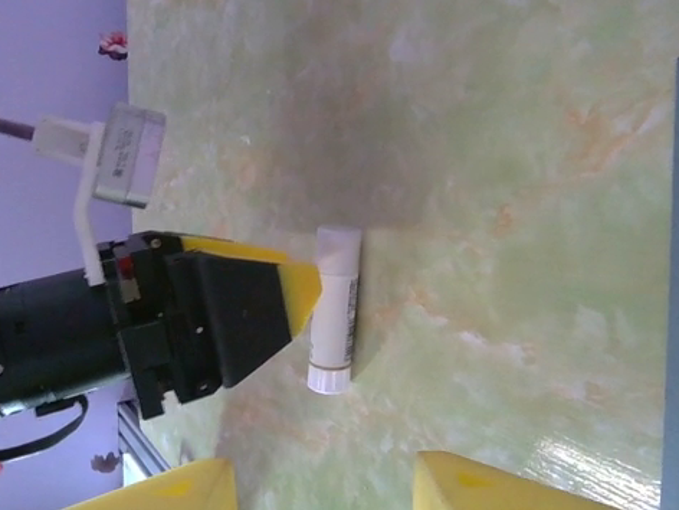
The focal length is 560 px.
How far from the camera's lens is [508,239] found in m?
0.244

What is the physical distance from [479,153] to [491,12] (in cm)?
6.0

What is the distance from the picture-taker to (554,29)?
0.221 metres

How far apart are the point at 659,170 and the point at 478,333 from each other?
0.338 feet

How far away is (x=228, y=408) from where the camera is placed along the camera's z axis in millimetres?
489

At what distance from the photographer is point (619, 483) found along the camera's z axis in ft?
0.693

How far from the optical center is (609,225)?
209 millimetres

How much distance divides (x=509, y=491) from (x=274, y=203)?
34.1 centimetres

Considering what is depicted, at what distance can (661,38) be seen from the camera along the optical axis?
0.191 meters

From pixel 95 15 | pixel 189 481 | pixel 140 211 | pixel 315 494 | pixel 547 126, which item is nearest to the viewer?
pixel 189 481

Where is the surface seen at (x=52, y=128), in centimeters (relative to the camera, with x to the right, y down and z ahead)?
(-12.4, -5.4, 23.6)

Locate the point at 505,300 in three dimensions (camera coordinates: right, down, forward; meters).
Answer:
(0.072, 0.020, 0.248)

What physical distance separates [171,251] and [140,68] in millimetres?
421

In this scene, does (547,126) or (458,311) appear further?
(458,311)

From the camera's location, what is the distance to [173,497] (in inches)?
2.92

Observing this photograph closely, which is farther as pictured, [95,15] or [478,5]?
[95,15]

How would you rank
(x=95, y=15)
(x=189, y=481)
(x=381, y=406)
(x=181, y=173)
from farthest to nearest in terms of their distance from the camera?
(x=95, y=15) > (x=181, y=173) > (x=381, y=406) > (x=189, y=481)

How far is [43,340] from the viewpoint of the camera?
22.9 centimetres

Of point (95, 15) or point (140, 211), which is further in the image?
point (95, 15)

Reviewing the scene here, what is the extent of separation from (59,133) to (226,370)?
0.125 m

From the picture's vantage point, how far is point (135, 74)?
0.636m

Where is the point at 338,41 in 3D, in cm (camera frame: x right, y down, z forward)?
(-0.1, -12.5, 32.9)

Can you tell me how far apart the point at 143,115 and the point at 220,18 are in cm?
25.0
